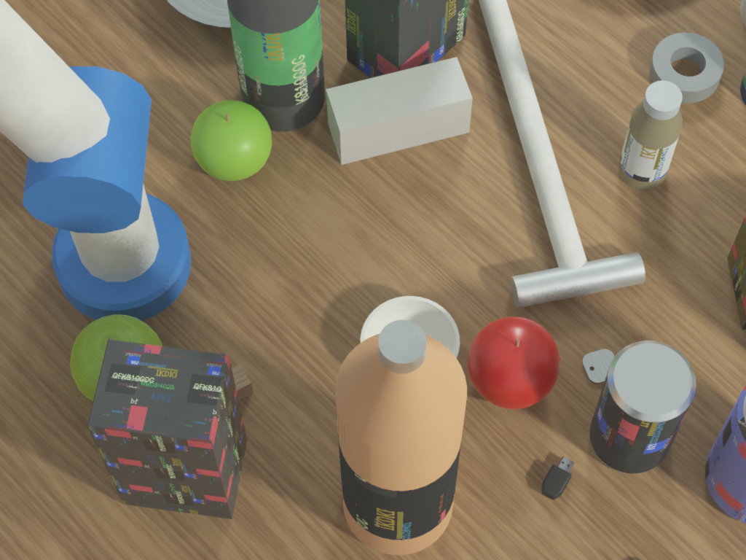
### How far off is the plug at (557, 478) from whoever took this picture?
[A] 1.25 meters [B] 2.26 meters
A

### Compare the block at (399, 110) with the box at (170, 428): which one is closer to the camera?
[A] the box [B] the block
A

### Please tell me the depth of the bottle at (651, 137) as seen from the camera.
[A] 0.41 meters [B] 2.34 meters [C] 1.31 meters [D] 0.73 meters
C

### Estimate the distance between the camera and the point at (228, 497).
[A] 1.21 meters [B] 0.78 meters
A

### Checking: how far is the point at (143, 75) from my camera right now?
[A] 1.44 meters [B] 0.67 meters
A

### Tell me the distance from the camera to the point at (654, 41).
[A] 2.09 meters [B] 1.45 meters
B

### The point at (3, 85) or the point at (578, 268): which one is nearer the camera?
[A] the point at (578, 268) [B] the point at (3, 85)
B

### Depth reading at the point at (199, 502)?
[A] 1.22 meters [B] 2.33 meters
A

